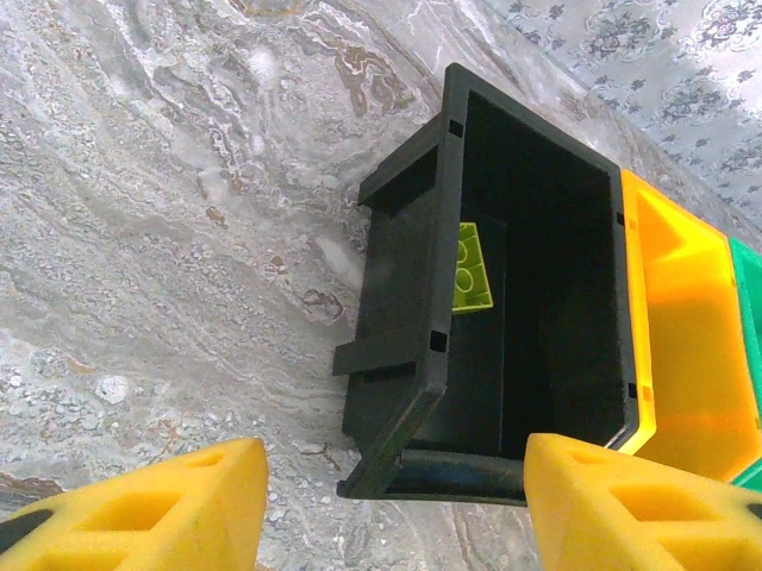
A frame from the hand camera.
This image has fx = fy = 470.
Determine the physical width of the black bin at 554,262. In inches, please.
5
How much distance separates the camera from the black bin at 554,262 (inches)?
10
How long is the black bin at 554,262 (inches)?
7
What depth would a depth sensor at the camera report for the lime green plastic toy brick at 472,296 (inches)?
10
